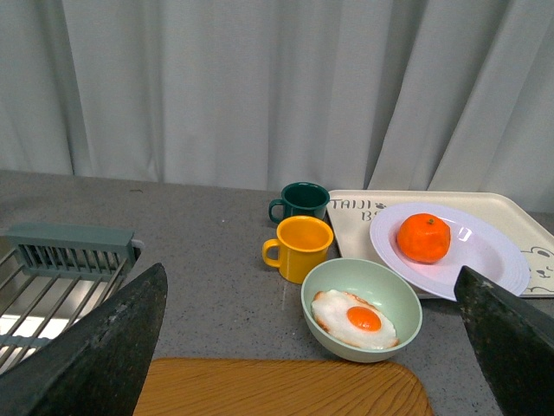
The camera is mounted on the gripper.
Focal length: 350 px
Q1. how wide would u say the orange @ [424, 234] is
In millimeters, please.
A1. I'd estimate 73 millimeters.

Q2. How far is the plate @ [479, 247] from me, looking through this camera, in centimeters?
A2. It's roughly 55.8 centimeters from the lens.

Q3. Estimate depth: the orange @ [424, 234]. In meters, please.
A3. Maybe 0.493 meters.

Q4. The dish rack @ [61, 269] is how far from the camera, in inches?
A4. Looks like 21.4 inches.

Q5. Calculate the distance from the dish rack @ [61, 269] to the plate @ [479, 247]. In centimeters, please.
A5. Around 67.4 centimeters.

